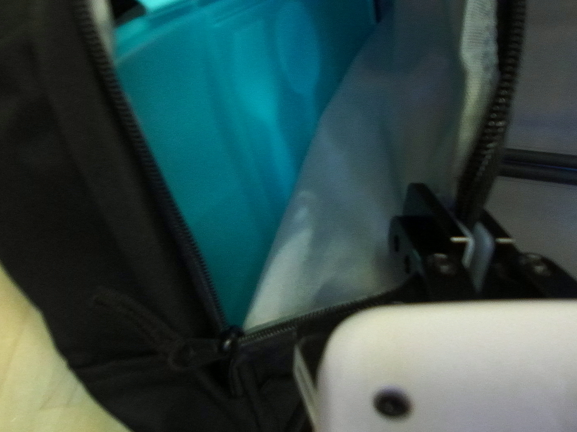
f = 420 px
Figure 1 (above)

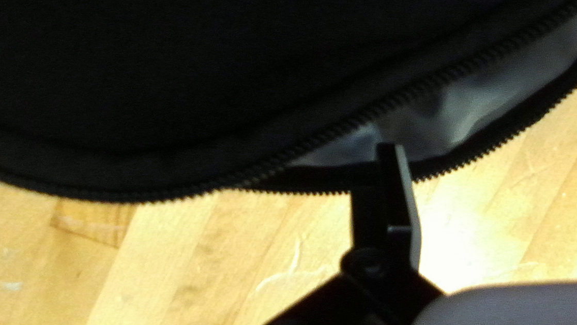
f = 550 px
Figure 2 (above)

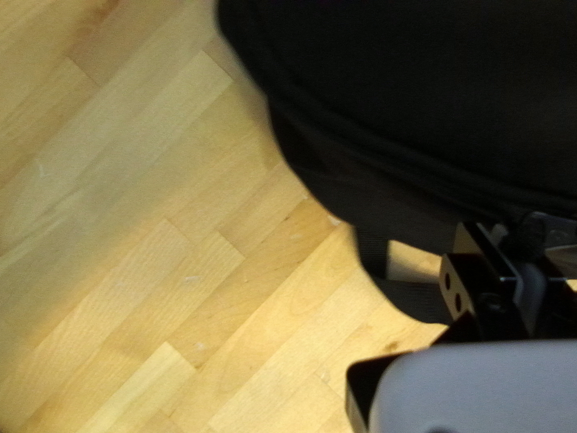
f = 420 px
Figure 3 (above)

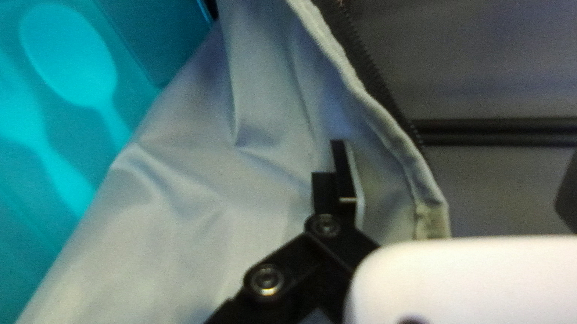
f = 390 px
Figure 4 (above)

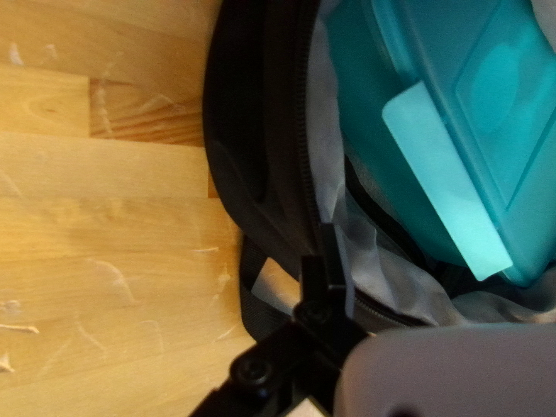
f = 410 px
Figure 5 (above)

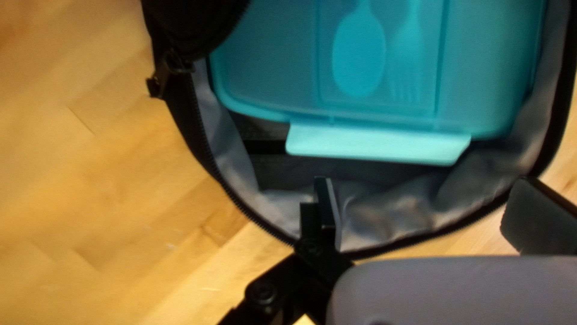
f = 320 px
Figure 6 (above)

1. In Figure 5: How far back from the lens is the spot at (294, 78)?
Roughly 146 millimetres.
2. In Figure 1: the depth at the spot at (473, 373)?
Roughly 69 millimetres.
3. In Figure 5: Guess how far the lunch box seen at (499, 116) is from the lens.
Roughly 223 millimetres.
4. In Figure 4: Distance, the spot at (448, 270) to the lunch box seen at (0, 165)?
Roughly 190 millimetres.
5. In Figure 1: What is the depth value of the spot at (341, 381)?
Roughly 69 millimetres.
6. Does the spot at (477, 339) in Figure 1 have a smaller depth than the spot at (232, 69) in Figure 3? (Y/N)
Y.
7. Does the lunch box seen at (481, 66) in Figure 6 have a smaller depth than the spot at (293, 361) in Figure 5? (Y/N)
N.
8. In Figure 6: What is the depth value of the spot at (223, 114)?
Roughly 181 millimetres.
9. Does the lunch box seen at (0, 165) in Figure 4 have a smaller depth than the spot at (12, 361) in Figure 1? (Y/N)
Y.
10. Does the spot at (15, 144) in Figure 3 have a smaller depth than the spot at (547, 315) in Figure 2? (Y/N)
N.
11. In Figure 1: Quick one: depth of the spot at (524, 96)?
Roughly 689 millimetres.
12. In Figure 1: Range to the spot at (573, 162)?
Roughly 661 millimetres.
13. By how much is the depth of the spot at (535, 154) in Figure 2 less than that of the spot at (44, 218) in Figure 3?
42 millimetres.
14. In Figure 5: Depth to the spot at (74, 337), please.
Roughly 190 millimetres.
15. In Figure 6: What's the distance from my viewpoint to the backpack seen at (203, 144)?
Roughly 167 millimetres.
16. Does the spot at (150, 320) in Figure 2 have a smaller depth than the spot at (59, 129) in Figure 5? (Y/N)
N.
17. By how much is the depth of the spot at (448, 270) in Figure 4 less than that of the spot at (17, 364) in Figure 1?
182 millimetres.
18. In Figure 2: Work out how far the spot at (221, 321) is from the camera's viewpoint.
Roughly 239 millimetres.
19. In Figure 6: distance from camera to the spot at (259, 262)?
Roughly 293 millimetres.
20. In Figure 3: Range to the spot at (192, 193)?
Roughly 273 millimetres.
